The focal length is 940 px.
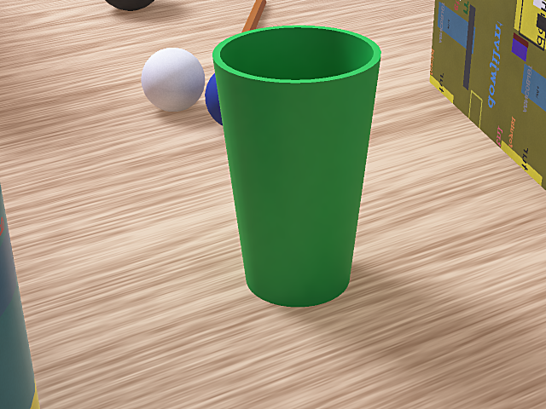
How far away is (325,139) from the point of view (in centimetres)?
36.2

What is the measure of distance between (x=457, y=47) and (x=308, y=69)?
0.658 feet

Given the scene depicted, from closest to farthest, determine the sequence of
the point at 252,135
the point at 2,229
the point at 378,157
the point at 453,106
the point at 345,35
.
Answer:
the point at 2,229 → the point at 252,135 → the point at 345,35 → the point at 378,157 → the point at 453,106

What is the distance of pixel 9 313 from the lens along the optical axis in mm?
291

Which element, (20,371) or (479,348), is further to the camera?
(479,348)

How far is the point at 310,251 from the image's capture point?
0.391 meters

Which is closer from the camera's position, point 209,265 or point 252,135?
point 252,135

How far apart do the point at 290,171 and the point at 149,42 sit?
37.7 cm

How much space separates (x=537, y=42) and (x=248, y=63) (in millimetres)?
169

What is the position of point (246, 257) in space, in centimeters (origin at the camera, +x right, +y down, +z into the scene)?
(-1.2, 2.3, 41.0)

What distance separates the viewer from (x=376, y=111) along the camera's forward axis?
0.592 meters

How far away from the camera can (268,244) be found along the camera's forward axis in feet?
1.287

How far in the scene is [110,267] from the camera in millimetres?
437

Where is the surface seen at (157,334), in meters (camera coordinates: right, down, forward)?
(-0.048, 0.054, 0.392)

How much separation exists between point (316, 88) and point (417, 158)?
0.197 metres

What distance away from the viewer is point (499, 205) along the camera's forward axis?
48.3 cm

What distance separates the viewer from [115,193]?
0.501 meters

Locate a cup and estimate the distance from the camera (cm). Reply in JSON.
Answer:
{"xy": [297, 153], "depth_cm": 36.3}
